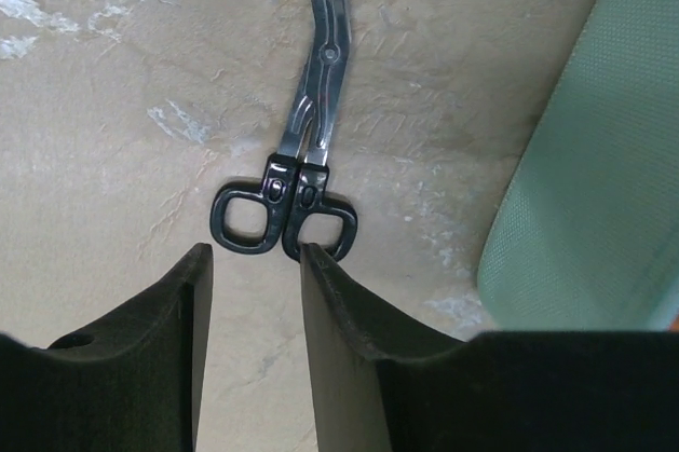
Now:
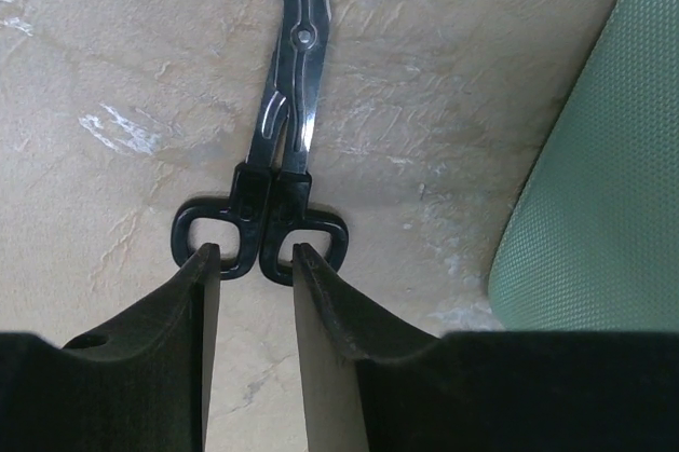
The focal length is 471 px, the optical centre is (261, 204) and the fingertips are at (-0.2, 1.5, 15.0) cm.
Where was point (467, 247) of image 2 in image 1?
[459, 241]
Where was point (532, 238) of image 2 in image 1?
[513, 238]
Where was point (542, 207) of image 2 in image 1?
[520, 211]
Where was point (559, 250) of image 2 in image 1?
[534, 250]
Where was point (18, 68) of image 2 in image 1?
[106, 67]
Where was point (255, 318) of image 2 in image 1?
[274, 294]
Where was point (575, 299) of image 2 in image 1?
[550, 295]
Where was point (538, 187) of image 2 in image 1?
[517, 192]
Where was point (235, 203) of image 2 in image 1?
[266, 187]
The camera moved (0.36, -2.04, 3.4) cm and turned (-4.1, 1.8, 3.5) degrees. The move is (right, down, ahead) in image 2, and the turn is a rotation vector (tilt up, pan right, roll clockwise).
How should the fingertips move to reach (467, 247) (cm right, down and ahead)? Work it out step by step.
Match in image 1: (459, 241)
Lens distortion: small
With the camera's turn undone = (459, 241) rotated by (4.1, -1.8, -3.5) degrees = (442, 195)
Shift in y = 195 − 247 = -52 px
Pixels from centre = 195 − 204 = -9 px
Depth = (focal length × move down − pixels from centre × move ahead) / shift = (471 × (-2.04) − (-9) × 3.4) / (-52) = (-960.84 − (-30.6)) / (-52) = -930.24 / (-52) = 17.9 cm
Right of the camera = (x − centre x) × depth / focal length = (467 − 261) × 17.9 / 471 = 7.8 cm
Down from the camera = (y − centre y) × depth / focal length = (247 − 204) × 17.9 / 471 = 1.6 cm
Offset = (right, down, depth) − fingertips = (7.8, 1.6, 17.9) − (-0.2, 1.5, 15.0) = (8.0, 0.1, 2.9) cm
Between the fingers? no
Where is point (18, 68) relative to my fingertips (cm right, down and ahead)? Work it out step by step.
Match in image 1: (106, 67)
Lens distortion: small
With the camera's turn undone = (106, 67) rotated by (4.1, -1.8, -3.5) degrees = (76, 38)
Shift in x = 76 − 18 = 58 px
Pixels from centre = 76 − 261 = -185 px
Depth = (focal length × move right − pixels from centre × move ahead) / shift = (471 × 0.36 − (-185) × 3.4) / 58 = (169.56 − (-629)) / 58 = 798.56 / 58 = 13.8 cm
Right of the camera = (x − centre x) × depth / focal length = (18 − 261) × 13.8 / 471 = -7.1 cm
Down from the camera = (y − centre y) × depth / focal length = (68 − 204) × 13.8 / 471 = -4.0 cm
Offset = (right, down, depth) − fingertips = (-7.1, -4.0, 13.8) − (-0.2, 1.5, 15.0) = (-6.9, -5.5, -1.2) cm
Between the fingers? no
